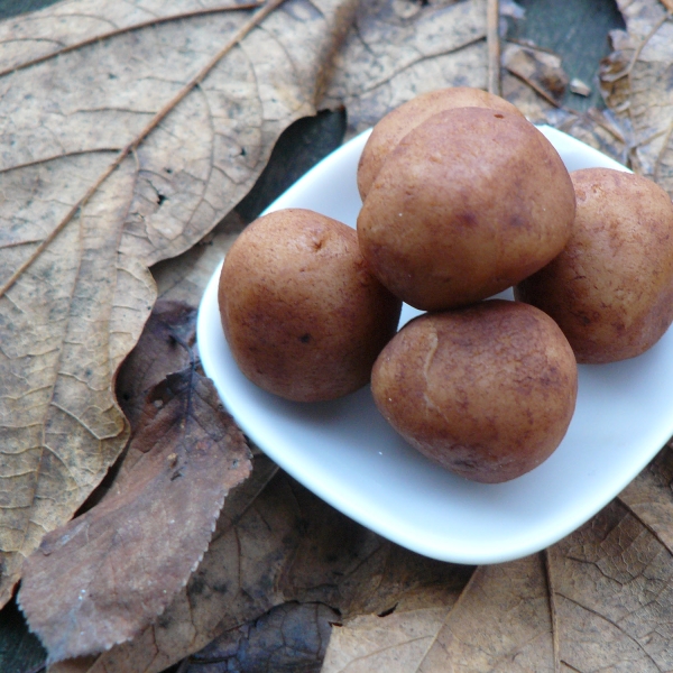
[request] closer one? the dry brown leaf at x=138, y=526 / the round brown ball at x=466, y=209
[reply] The round brown ball
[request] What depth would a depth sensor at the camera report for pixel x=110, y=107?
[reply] 16.7 cm
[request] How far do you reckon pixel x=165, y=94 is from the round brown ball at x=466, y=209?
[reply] 6.8 cm
